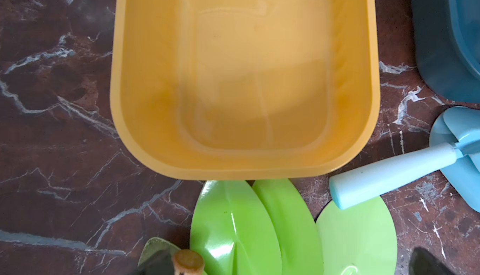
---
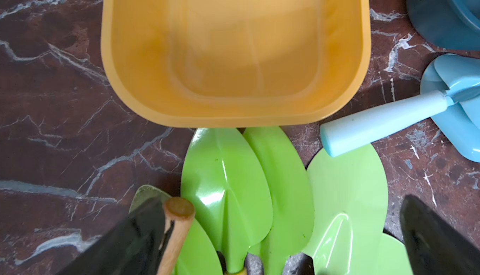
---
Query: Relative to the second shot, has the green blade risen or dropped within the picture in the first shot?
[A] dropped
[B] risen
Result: A
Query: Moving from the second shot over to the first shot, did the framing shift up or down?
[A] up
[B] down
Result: A
